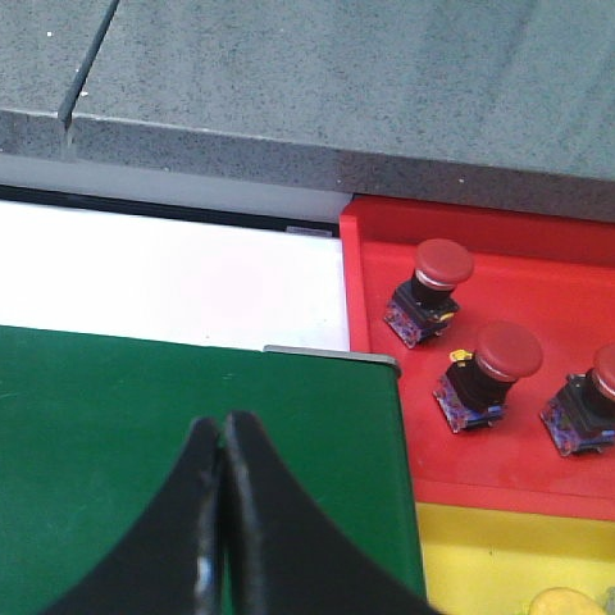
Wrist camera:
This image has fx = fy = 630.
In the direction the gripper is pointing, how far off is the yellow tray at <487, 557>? Approx. 18.1 cm.
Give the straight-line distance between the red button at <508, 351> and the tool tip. Approx. 29.1 cm.
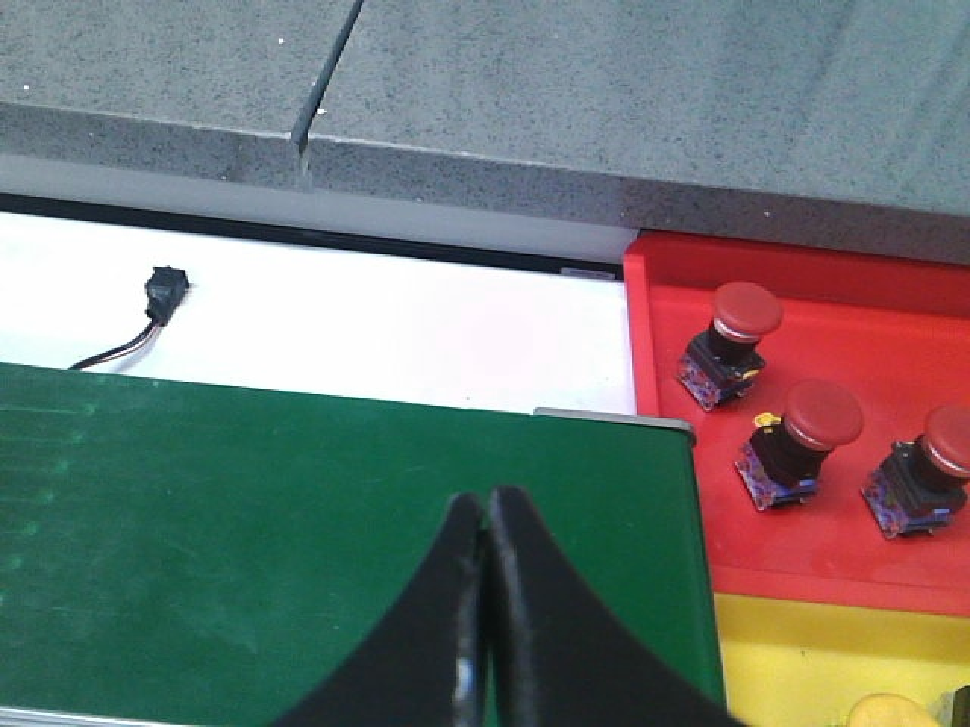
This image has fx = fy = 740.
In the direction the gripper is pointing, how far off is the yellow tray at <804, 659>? Approx. 18.2 cm.
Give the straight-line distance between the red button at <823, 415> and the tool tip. Approx. 29.2 cm.
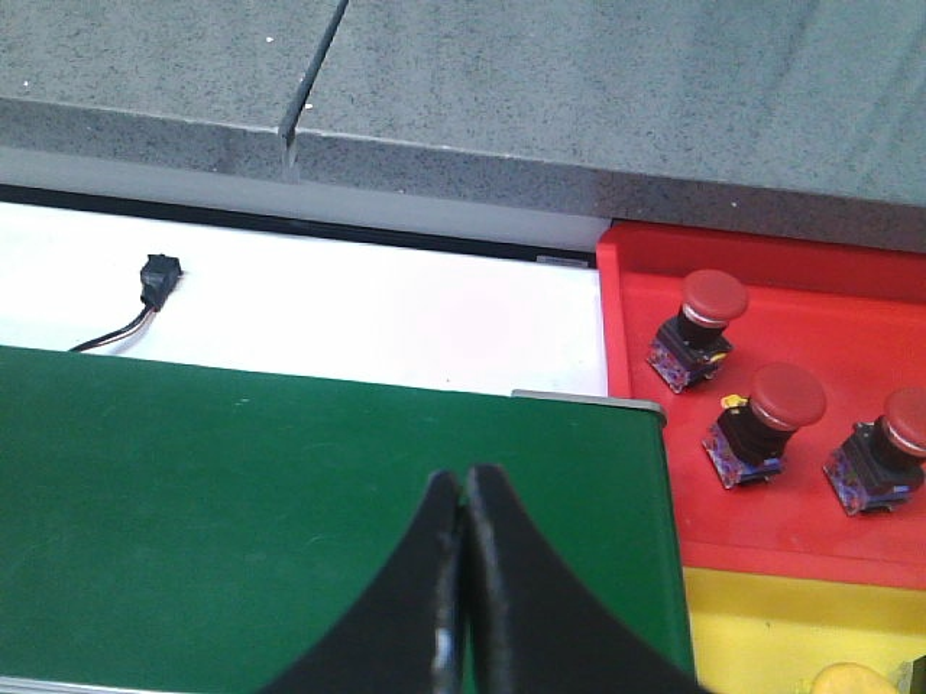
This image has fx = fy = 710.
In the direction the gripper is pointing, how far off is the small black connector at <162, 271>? Approx. 36.6 cm.
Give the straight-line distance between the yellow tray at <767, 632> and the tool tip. Approx. 30.6 cm.
